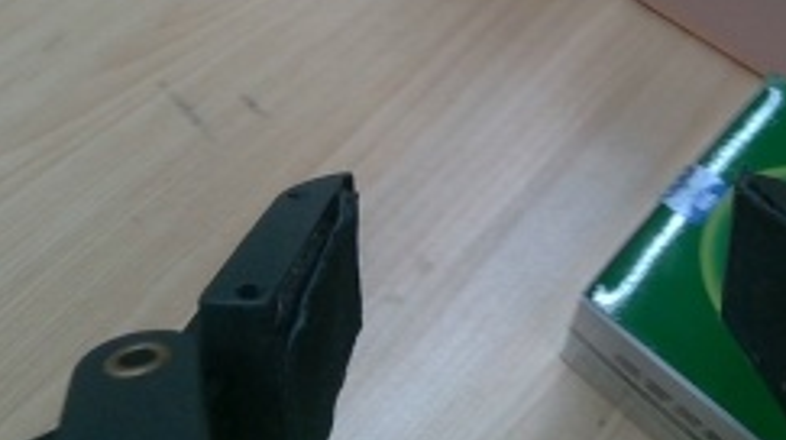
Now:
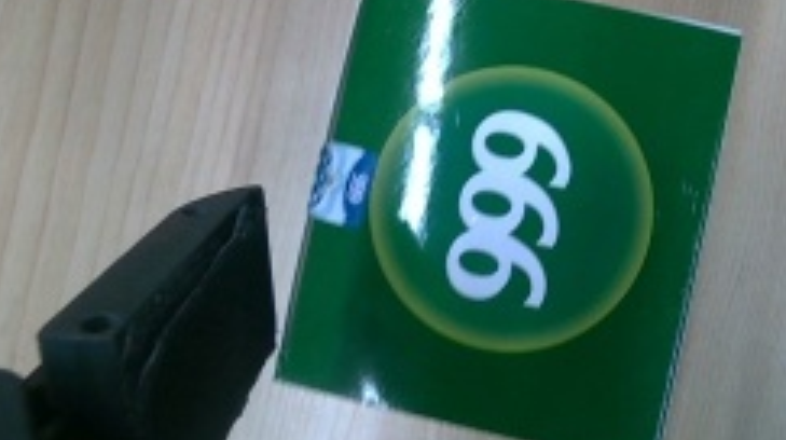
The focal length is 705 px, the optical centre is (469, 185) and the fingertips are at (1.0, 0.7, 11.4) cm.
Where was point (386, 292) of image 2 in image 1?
[692, 266]
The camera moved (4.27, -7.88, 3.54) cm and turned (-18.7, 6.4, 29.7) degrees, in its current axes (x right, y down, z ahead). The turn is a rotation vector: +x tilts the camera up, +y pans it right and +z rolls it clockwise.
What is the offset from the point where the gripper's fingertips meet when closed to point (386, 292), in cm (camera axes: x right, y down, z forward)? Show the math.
Match in image 1: (692, 266)
Lens distortion: small
Without the rotation = (692, 266) rotated by (18.7, -6.4, -29.7) degrees = (569, -60)
Shift in y = -60 − 292 = -352 px
Pixels from centre = -60 − 185 = -245 px
Depth = (focal length × move down − pixels from centre × move ahead) ÷ shift = (705 × (-7.88) − (-245) × 3.54) ÷ (-352) = (-5555.4 − (-867.3)) ÷ (-352) = -4688.1 ÷ (-352) = 13.3 cm
Right of the camera = (x − centre x) × depth ÷ focal length = (386 − 469) × 13.3 ÷ 705 = -1.6 cm
Down from the camera = (y − centre y) × depth ÷ focal length = (292 − 185) × 13.3 ÷ 705 = 2.0 cm
From the fingertips = (right, down, depth) − fingertips = (-1.6, 2.0, 13.3) − (1.0, 0.7, 11.4) = (-2.6, 1.3, 1.9) cm
Is that point where the fingertips would close? no
